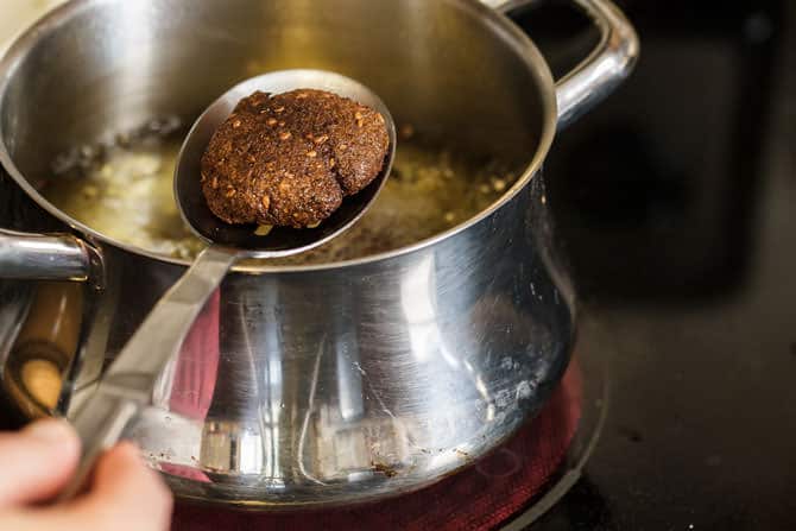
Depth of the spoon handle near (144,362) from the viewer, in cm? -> 52.2 centimeters
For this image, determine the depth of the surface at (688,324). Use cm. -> 76.0 centimeters
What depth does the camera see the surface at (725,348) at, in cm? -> 74.7 centimeters
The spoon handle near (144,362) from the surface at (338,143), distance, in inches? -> 6.7 inches
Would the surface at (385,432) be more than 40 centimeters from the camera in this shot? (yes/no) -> Yes
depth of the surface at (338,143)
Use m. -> 0.662 meters
